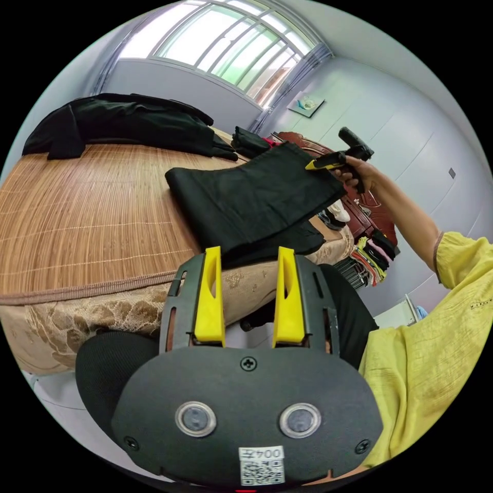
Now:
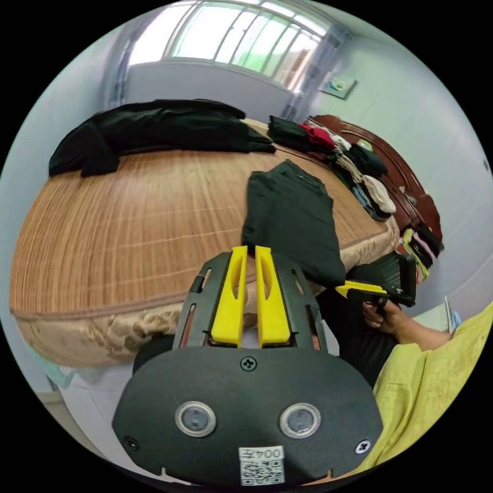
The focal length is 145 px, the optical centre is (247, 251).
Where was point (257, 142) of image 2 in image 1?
[221, 148]
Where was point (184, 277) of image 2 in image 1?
[133, 263]
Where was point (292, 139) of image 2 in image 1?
[254, 151]
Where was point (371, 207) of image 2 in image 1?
[326, 217]
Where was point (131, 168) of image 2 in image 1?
[94, 155]
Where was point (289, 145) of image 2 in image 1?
[250, 155]
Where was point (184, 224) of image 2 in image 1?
[138, 211]
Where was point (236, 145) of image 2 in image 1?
[200, 148]
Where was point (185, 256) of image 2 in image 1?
[135, 242]
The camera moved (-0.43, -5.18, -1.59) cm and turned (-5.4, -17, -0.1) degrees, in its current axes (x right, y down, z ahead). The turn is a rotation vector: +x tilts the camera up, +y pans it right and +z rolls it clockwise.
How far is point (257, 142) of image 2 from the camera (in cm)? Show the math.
Same point in image 1: (221, 148)
Lens distortion: too large to triangulate
Depth by eye ≈ 76.1 cm
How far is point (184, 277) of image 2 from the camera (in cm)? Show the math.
Same point in image 1: (133, 263)
Lens distortion: too large to triangulate
Depth by eye ≈ 27.1 cm
